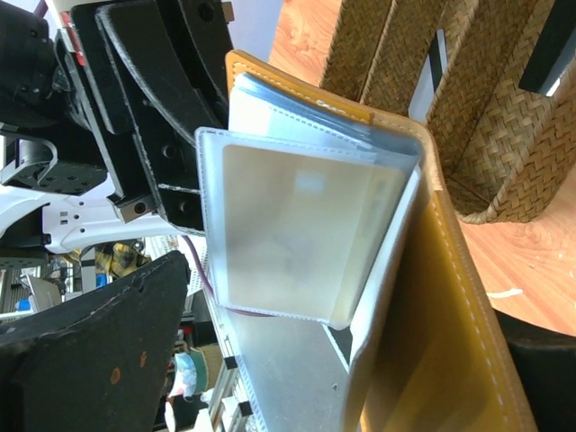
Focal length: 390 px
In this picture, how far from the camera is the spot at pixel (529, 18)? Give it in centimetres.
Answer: 27.9 centimetres
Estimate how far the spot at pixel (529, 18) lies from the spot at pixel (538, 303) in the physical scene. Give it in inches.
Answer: 8.4 inches
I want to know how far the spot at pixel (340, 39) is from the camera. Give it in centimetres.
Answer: 40.6 centimetres
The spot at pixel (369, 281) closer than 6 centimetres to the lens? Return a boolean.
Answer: false
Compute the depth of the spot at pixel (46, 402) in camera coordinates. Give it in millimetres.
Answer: 65 millimetres
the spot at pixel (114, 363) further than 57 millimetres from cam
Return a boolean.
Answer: true
